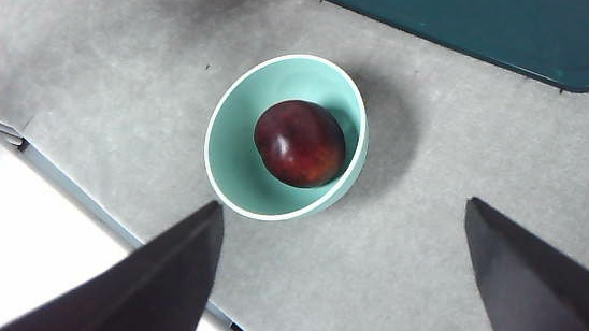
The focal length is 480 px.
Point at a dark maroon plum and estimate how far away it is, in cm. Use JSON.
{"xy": [298, 137], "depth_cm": 32.3}
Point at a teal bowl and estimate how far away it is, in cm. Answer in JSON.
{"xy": [243, 183], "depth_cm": 34.6}
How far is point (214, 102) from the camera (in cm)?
43.2
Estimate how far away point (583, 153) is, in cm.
31.4
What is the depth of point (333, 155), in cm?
33.5
